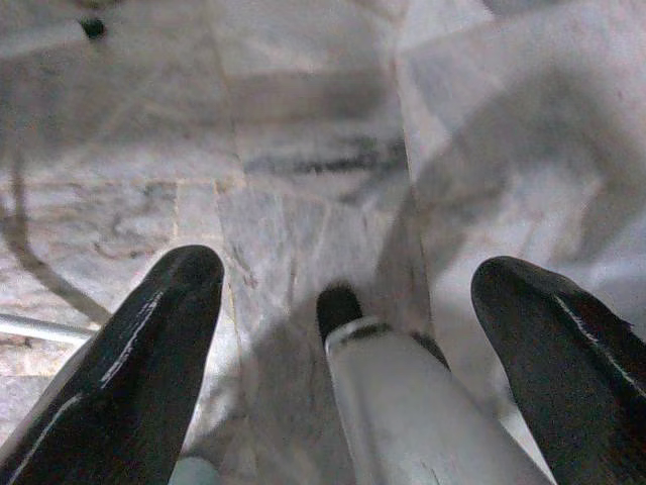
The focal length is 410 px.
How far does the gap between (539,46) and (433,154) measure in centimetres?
25.2

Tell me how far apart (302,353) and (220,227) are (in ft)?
0.773

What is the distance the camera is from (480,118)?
2.169 feet

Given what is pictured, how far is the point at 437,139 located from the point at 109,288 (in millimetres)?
571

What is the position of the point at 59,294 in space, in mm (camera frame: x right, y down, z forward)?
(-417, 82, 642)

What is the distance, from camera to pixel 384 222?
65.4 cm

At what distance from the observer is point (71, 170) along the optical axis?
25.37 inches

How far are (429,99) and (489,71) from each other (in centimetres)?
11.0

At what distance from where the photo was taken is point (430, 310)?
0.653m

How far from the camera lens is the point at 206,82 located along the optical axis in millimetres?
648

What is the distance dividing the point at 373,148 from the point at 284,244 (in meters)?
0.209

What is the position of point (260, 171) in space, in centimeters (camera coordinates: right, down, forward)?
(-10.1, -11.2, 64.9)

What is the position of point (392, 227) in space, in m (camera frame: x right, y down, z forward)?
(0.107, -0.023, 0.654)

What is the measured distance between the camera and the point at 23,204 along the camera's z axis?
2.112 ft

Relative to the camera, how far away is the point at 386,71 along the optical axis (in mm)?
657

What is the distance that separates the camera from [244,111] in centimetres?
64.9

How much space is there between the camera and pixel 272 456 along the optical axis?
2.108ft

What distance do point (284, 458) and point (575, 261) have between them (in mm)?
563
